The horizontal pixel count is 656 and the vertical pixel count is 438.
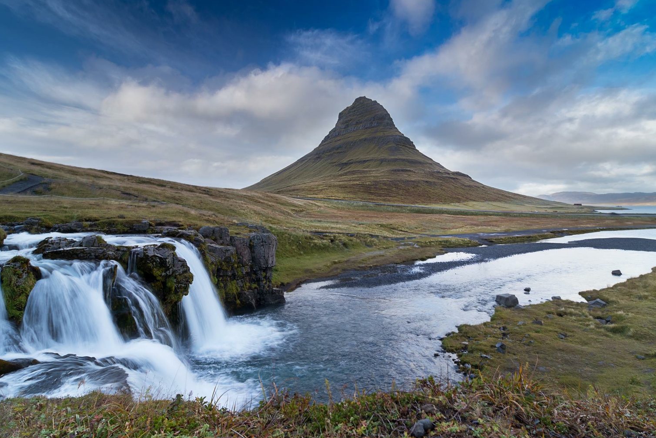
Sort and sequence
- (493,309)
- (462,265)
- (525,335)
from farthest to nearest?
(462,265) → (493,309) → (525,335)

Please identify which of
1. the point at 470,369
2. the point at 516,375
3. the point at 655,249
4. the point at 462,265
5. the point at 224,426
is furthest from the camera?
the point at 655,249

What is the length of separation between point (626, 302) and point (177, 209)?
5625 cm

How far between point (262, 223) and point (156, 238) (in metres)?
31.6

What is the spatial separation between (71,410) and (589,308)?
30882 millimetres

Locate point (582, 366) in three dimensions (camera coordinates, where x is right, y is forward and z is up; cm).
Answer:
(1298, 1559, -756)

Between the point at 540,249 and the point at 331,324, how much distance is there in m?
55.3

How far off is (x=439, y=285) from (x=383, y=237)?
107 feet

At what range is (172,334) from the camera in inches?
797

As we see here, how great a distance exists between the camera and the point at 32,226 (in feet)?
94.5

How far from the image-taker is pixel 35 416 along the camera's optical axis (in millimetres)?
6181

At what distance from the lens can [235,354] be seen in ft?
62.7

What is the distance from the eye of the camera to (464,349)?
1812cm

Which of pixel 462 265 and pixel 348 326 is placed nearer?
pixel 348 326

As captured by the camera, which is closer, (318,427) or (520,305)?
(318,427)

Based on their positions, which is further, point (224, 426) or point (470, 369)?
point (470, 369)

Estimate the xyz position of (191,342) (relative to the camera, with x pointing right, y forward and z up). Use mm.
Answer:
(-9255, 20984, -8415)

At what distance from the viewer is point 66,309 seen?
1648 centimetres

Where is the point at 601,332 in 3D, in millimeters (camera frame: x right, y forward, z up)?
(17239, 19261, -7179)

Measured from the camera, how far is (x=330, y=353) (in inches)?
727

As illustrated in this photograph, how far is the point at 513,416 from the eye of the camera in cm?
575

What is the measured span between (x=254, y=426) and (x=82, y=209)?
152 feet

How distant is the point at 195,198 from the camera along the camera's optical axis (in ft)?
233
